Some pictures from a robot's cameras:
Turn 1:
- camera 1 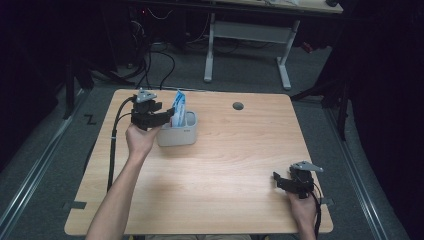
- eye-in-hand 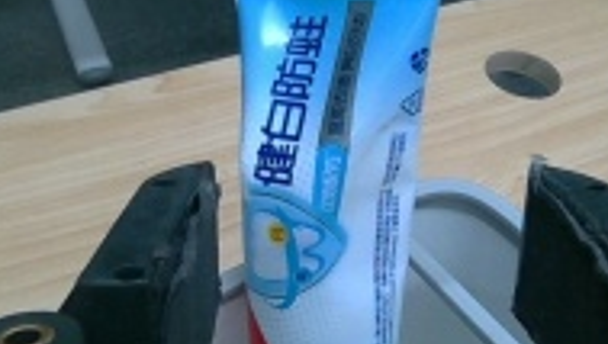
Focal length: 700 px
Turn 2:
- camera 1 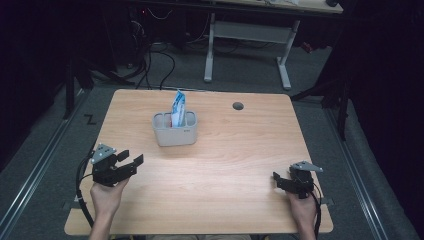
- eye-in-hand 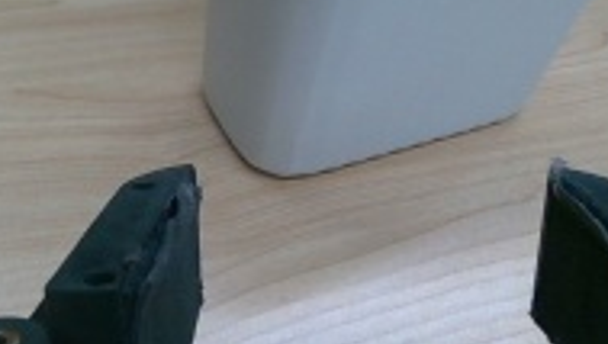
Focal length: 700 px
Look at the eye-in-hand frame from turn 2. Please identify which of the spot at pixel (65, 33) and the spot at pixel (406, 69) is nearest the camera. the spot at pixel (406, 69)
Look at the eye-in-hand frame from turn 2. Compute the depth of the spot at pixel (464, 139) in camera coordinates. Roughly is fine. about 12 inches
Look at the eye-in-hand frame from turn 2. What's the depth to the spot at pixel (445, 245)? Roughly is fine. about 10 inches
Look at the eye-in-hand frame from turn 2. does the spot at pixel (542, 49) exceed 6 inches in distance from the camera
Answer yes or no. yes
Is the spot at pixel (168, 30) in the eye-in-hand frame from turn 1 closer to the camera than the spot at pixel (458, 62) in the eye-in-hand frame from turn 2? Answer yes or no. no
